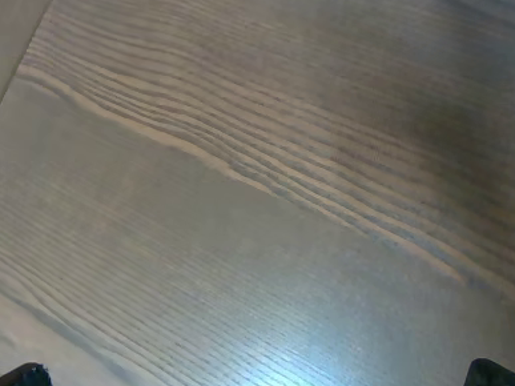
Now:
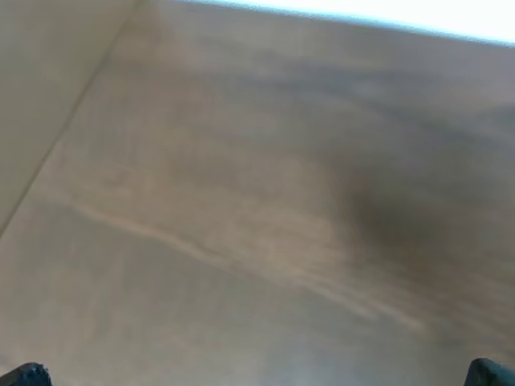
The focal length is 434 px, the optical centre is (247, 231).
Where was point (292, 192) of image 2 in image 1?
[361, 96]
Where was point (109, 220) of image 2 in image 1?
[117, 120]
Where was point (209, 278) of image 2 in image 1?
[243, 208]
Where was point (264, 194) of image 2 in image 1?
[322, 98]
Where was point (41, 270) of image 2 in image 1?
[35, 180]
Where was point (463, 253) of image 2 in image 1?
out of view
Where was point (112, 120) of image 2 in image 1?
out of view
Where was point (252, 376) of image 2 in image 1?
[291, 335]
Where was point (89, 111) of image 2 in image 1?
out of view
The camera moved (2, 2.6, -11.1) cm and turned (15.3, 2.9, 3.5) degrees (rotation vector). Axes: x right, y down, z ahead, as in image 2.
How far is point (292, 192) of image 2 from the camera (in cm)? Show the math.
Match in image 1: (361, 96)
Lens distortion: small
With the camera's turn undone = (361, 96) rotated by (-15.3, -2.9, -3.5) degrees = (329, 211)
Shift in x = 329 - 292 = 37 px
Pixels from centre = 329 - 247 = 82 px
Depth = (focal length * move right - pixels from centre * move ahead) / shift = (434 * 2 - 82 * (-11.1)) / 37 = (868 - (-910.2)) / 37 = 1778.2 / 37 = 48.1 cm
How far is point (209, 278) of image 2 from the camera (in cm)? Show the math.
Match in image 1: (243, 208)
Lens distortion: small
With the camera's turn undone = (243, 208) rotated by (-15.3, -2.9, -3.5) degrees = (223, 326)
Shift in y = 326 - 278 = 48 px
Pixels from centre = 326 - 231 = 95 px
Depth = (focal length * move down - pixels from centre * move ahead) / shift = (434 * 2.6 - 95 * (-11.1)) / 48 = (1128.4 - (-1054.5)) / 48 = 2182.9 / 48 = 45.5 cm
